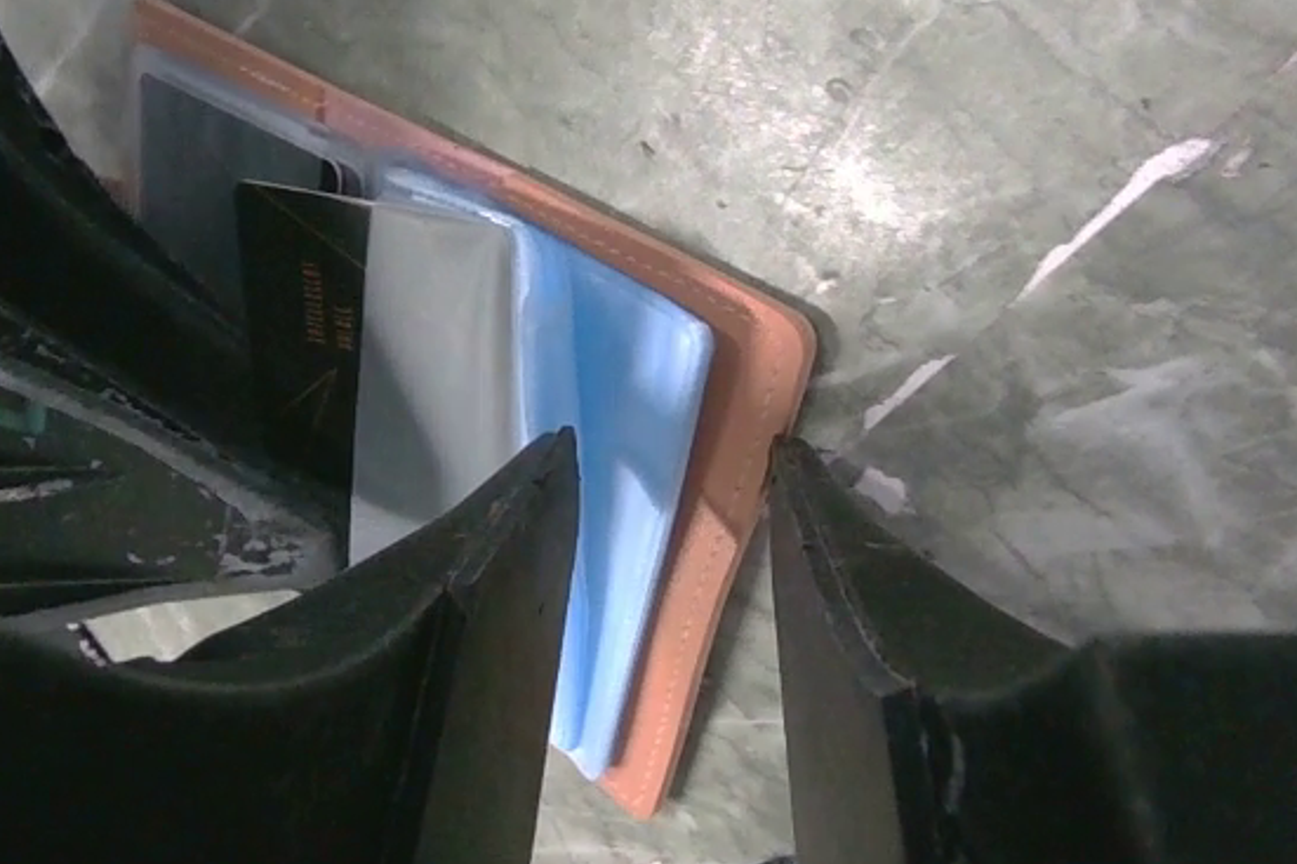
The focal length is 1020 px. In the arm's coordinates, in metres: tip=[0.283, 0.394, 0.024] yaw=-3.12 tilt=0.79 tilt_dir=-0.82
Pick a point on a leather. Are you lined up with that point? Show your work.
Leather: at (761, 335)
Spot straight below the gripper: (690, 444)
Error right in the image ≈ 0.009 m
Error up in the image ≈ 0.018 m
Image right, in the arm's axes = (cos(yaw), sin(yaw)) = (cos(-3.12), sin(-3.12)) = (-1.000, -0.022)
Image up, in the arm's axes = (-sin(yaw), cos(yaw)) = (0.022, -1.000)
Move = error right * image right + error up * image up = 0.009 * (-1.000, -0.022) + 0.018 * (0.022, -1.000) = (-0.009, -0.018) m
Target = tip + move = (0.283, 0.394) + (-0.009, -0.018) = (0.274, 0.376) m
Distance to move = sqrt((-0.009)^2 + (-0.018)^2) = 0.02012 m
Lined up (within 0.02 m)? 0.02012 >= 0.02, so no
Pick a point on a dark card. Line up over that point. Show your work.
Dark card: at (304, 229)
Spot straight below the gripper: (690, 444)
Error right in the image ≈ -0.073 m
Error up in the image ≈ 0.027 m
Image right, in the arm's axes = (cos(yaw), sin(yaw)) = (cos(-3.12), sin(-3.12)) = (-1.000, -0.022)
Image up, in the arm's axes = (-sin(yaw), cos(yaw)) = (0.022, -1.000)
Move = error right * image right + error up * image up = -0.073 * (-1.000, -0.022) + 0.027 * (0.022, -1.000) = (0.074, -0.025) m
Target = tip + move = (0.283, 0.394) + (0.074, -0.025) = (0.357, 0.369) m
Distance to move = sqrt(0.074^2 + (-0.025)^2) = 0.078 m
Lined up already (within 0.02 m)? 0.078 >= 0.02, so no
